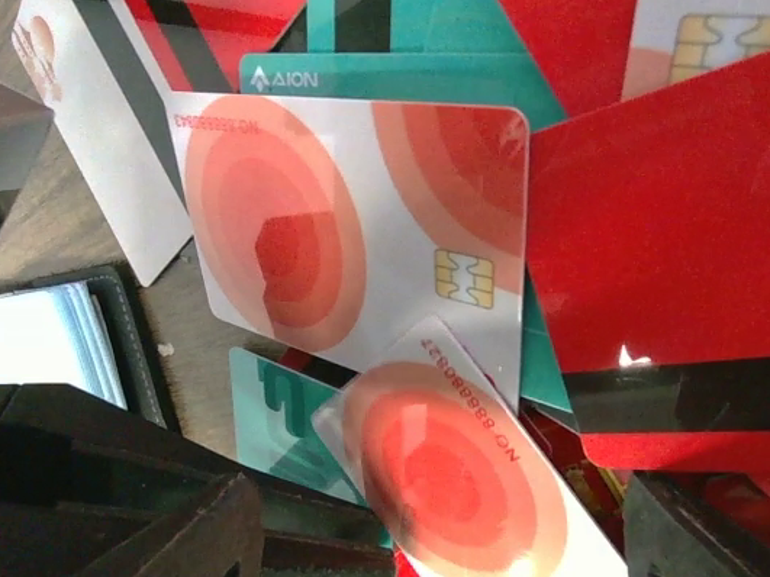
1. The gripper is over the red card at (570, 6) and must go to the teal card at (451, 79). Which way across the image should it move, right or left?
Left
2. Seen from the reverse side of a transparent slide of this photo, which side of the teal card at (451, 79) is the red card at (570, 6) on: right or left?
Left
